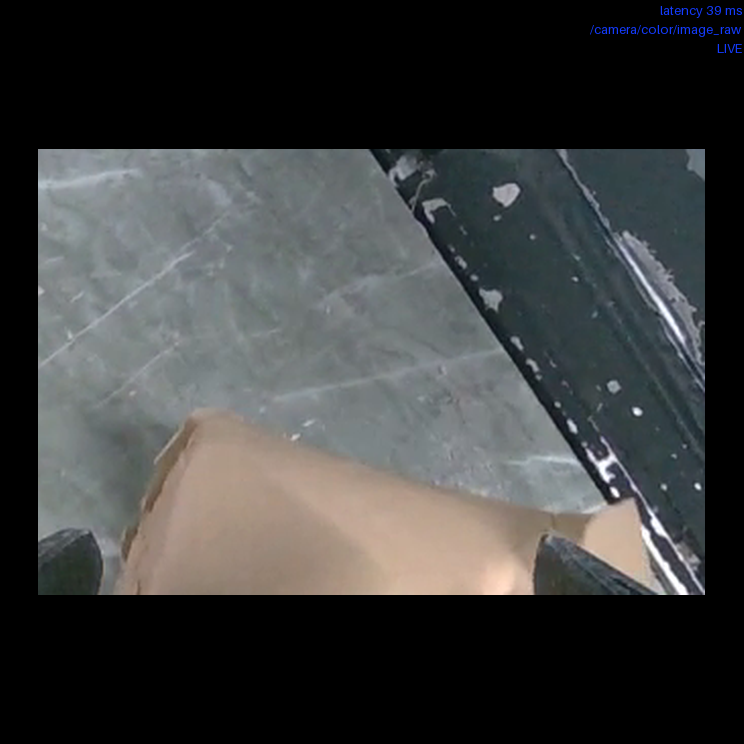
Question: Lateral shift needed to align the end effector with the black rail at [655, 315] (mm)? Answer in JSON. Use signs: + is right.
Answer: {"right_mm": 122}

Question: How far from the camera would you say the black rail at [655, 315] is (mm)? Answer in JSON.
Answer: {"estimate_mm": 324}

